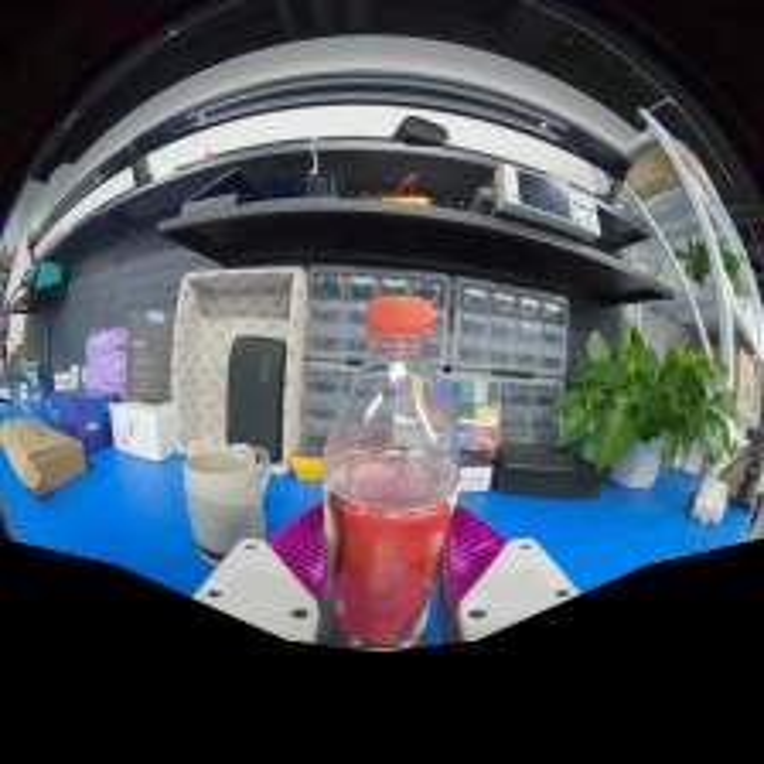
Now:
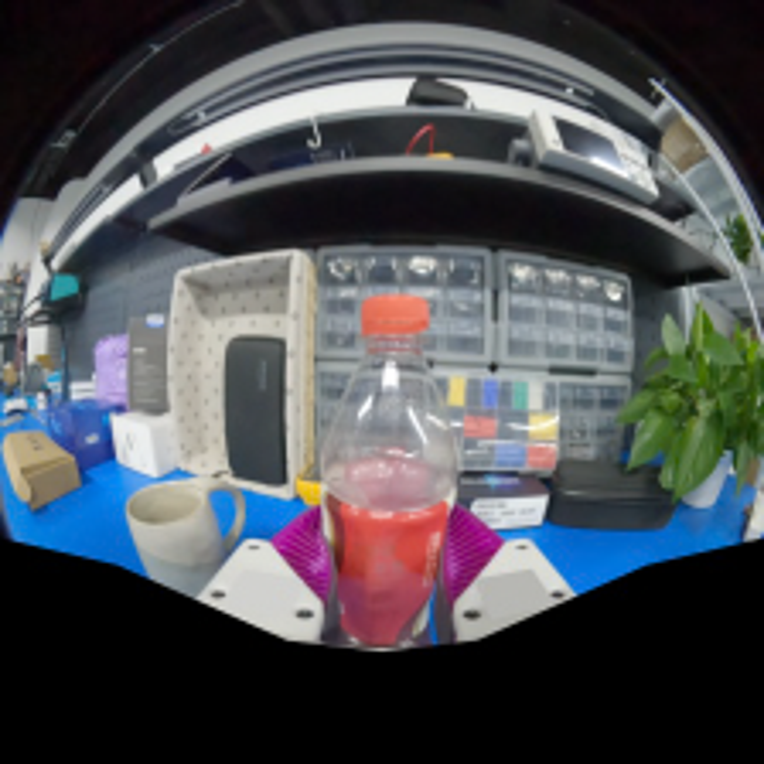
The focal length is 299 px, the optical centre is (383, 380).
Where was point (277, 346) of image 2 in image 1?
[279, 346]
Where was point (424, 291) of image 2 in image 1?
hidden
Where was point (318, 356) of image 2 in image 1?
[306, 356]
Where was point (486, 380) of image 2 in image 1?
[441, 378]
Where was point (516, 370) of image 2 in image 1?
[466, 371]
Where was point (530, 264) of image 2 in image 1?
[481, 288]
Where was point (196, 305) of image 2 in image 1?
[197, 305]
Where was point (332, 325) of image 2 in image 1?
[318, 331]
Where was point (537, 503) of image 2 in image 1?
[484, 472]
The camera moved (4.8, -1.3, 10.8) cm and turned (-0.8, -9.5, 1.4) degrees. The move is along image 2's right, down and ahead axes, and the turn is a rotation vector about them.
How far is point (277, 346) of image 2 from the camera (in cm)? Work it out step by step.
Match in image 1: (279, 346)
Lens distortion: small
Corrected for the turn = (279, 346) rotated by (0.8, 9.5, -1.4) degrees = (331, 345)
Parallax in x = 331 - 277 = 54 px
Pixels from centre = 331 - 383 = -52 px
Depth = (focal length · move right - pixels from centre · move ahead) / parallax = (299 · 4.8 - (-52) · 10.8) / 54 = (1435.2 - (-561.6)) / 54 = 1996.8 / 54 = 37.0 cm
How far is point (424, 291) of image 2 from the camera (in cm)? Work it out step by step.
Match in image 1: hidden, so can't triangulate
Depth ≈ 43.3 cm
